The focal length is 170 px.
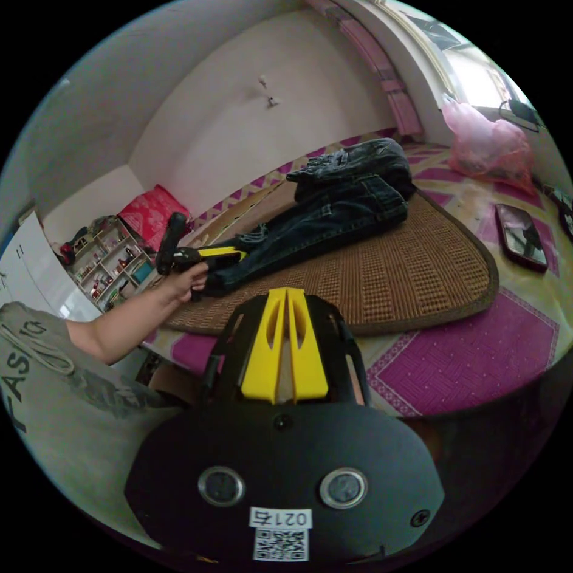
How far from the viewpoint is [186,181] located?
2.451 m

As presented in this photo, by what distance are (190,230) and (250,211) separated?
8.162ft

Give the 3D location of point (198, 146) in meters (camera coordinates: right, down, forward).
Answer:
(-1.370, -2.176, 1.946)

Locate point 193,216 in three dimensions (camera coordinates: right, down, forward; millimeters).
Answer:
(-1846, -1388, 2989)

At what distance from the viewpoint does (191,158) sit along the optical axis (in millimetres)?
2124

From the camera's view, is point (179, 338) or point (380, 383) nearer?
point (380, 383)

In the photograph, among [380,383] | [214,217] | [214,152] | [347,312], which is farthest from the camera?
[214,217]

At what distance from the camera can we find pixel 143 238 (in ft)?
7.697

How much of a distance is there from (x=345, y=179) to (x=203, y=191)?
115.46 inches

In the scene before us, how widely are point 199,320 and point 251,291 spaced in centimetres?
17.9

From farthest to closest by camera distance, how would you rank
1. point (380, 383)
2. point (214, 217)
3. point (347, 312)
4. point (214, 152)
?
1. point (214, 217)
2. point (214, 152)
3. point (347, 312)
4. point (380, 383)

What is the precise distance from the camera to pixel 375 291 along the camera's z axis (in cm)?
25.6

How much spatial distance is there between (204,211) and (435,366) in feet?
11.580

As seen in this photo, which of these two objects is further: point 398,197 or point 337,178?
point 337,178

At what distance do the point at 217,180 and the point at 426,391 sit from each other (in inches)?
123.40

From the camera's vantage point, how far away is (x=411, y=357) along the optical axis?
0.544 feet

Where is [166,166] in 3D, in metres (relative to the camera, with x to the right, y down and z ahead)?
(-2.206, -2.207, 2.268)

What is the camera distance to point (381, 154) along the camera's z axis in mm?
414

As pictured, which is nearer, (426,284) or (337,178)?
(426,284)

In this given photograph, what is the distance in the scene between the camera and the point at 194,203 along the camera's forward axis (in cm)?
276.6

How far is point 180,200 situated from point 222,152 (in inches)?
55.04

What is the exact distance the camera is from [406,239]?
298mm

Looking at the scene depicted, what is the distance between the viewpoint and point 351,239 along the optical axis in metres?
0.368
